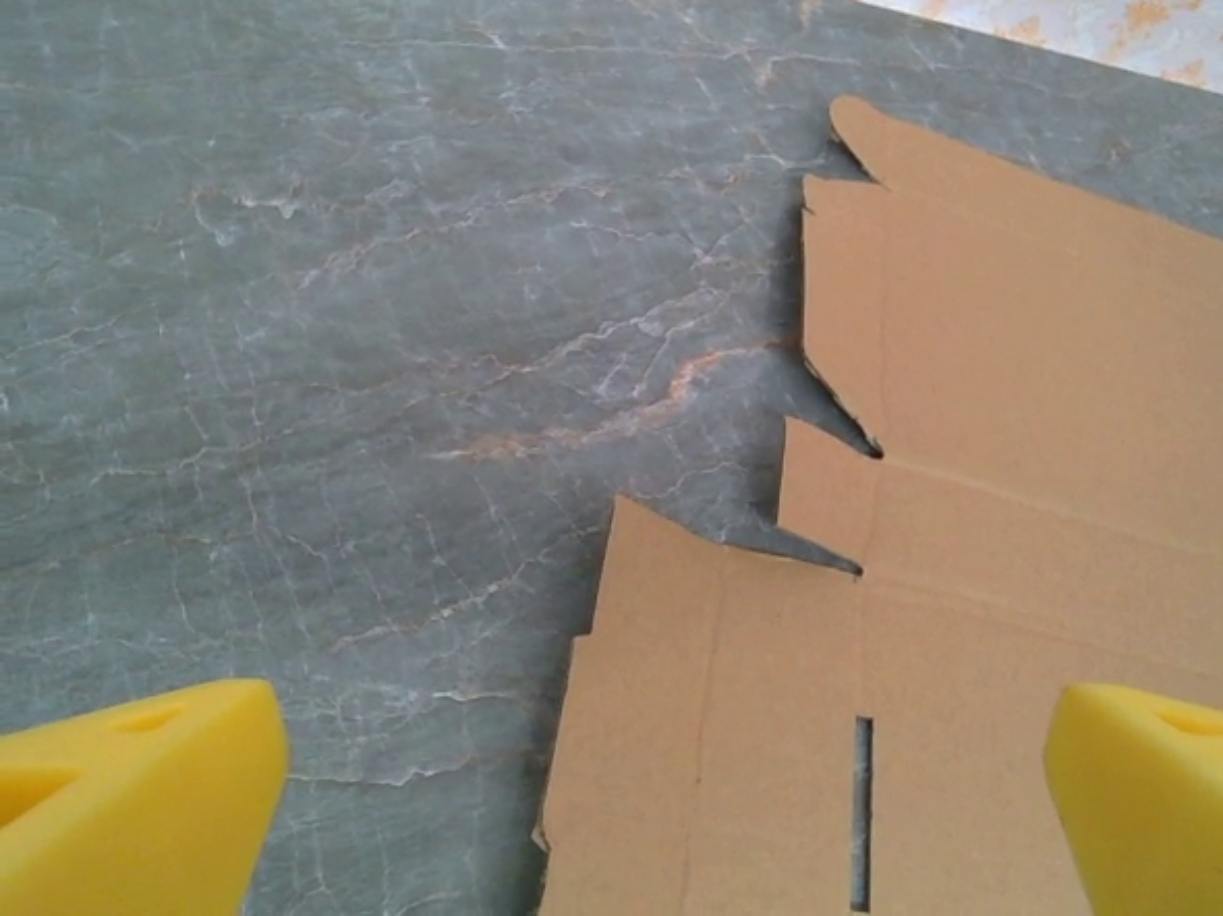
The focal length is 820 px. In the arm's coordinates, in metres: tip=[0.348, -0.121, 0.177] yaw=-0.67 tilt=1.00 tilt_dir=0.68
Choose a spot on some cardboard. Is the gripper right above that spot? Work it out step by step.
Cardboard: at (1085, 382)
Spot straight below the gripper: (479, 812)
Error right in the image ≈ 0.265 m
Error up in the image ≈ 0.190 m
Image right, in the arm's axes = (cos(yaw), sin(yaw)) = (cos(-0.67), sin(-0.67)) = (0.784, -0.621)
Image up, in the arm's axes = (-sin(yaw), cos(yaw)) = (0.621, 0.784)
Move = error right × image right + error up × image up = 0.265 × (0.784, -0.621) + 0.190 × (0.621, 0.784) = (0.326, -0.016) m
Goal = tip + move = (0.348, -0.121) + (0.326, -0.016) = (0.674, -0.137) m
Distance to move = √(0.326² + (-0.016)²) = 0.326 m
Lined up (within 0.02 m)? 0.326 ≥ 0.02, so no
